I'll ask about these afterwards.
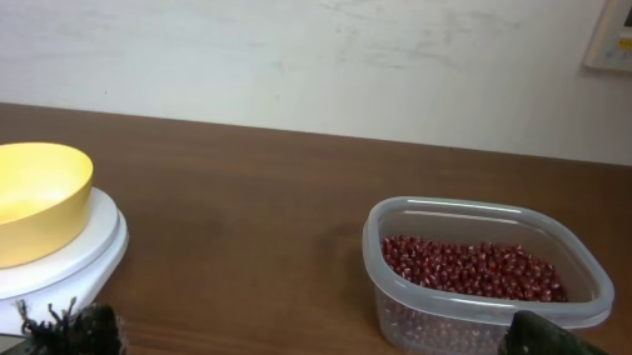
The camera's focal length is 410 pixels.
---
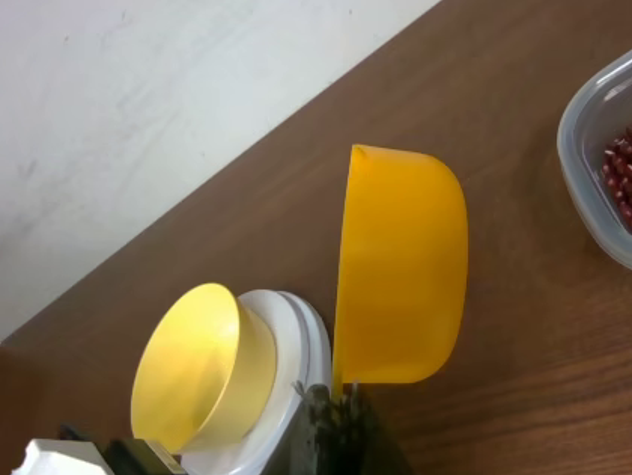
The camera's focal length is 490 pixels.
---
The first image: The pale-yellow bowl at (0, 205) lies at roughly 33.2 cm from the camera.
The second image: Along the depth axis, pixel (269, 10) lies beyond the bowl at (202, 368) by 9.9 cm.
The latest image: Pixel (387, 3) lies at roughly 49.3 cm from the camera.
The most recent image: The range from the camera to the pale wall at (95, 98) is 57.7 cm.
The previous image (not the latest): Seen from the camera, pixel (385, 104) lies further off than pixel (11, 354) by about 53.4 cm.
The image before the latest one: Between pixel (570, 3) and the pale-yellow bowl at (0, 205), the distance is 66.1 cm.
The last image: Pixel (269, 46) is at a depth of 52.8 cm.
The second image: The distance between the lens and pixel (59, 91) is 56.9 cm.
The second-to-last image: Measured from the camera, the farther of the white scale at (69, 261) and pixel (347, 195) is pixel (347, 195).
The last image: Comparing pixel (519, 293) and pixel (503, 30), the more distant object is pixel (503, 30).
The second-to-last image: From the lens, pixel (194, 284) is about 33.4 cm away.
